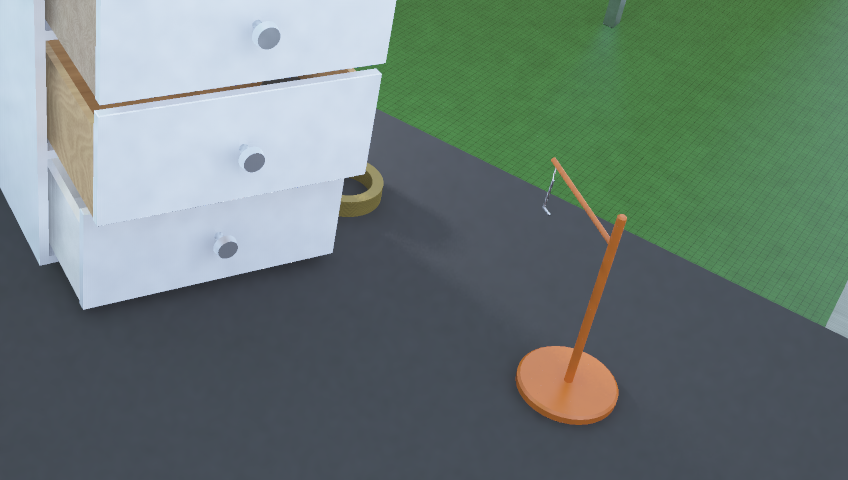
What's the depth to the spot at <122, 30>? about 1.14 m
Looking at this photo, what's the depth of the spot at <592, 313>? about 1.36 m
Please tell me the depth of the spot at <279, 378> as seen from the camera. about 1.37 m
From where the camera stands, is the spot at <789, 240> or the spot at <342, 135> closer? the spot at <342, 135>
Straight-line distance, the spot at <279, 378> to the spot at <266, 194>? about 0.21 m
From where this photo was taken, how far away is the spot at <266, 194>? about 1.42 m
